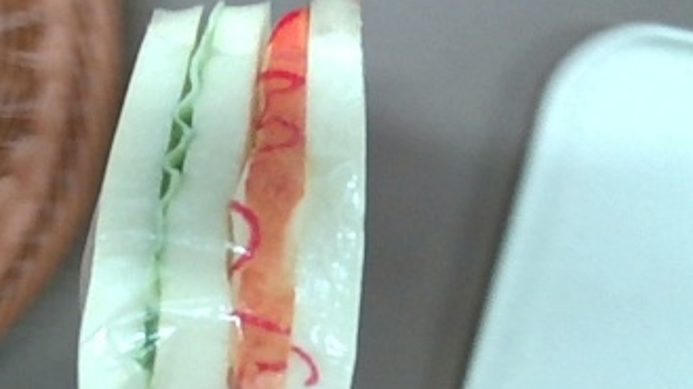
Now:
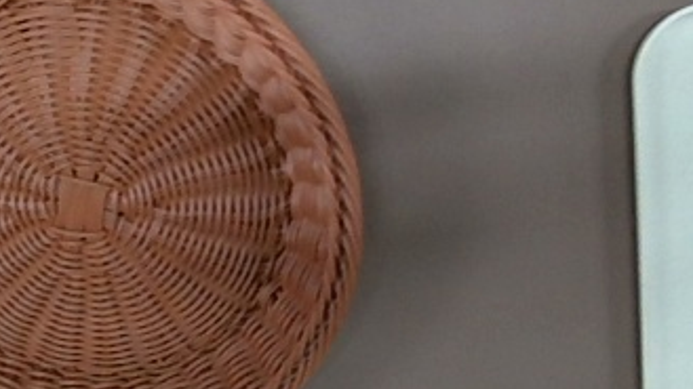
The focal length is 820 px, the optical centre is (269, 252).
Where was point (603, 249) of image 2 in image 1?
[436, 316]
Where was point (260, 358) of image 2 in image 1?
out of view
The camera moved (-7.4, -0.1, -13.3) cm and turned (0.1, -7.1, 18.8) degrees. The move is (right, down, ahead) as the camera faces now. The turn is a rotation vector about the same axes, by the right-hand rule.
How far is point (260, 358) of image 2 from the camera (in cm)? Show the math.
Same point in image 1: out of view, so can't triangulate
Depth ~ 44.5 cm
